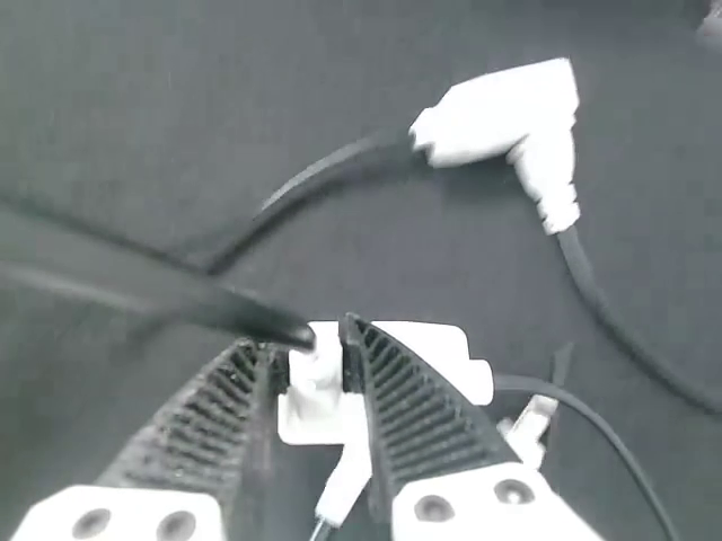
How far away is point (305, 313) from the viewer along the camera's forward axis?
0.601 ft

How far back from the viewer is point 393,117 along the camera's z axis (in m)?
0.218

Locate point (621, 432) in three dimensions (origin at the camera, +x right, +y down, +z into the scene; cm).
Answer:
(9.4, 6.0, 18.2)

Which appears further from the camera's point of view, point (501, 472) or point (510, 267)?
point (510, 267)

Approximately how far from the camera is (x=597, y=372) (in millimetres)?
189

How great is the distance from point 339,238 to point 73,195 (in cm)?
9.8

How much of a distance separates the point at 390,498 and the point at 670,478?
0.488 feet

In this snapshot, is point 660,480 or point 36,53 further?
point 36,53

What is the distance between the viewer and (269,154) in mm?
204

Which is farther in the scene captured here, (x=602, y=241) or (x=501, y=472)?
(x=602, y=241)

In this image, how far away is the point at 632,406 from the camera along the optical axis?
0.186 meters

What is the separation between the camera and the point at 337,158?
0.679 ft

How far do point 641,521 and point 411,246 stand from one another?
12.2 cm

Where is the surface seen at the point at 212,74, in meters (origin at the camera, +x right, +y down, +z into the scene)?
(-0.059, -0.079, 0.214)

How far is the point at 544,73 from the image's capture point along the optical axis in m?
0.198

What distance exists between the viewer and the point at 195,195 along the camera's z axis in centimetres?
19.4

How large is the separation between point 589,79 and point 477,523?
22.6 cm

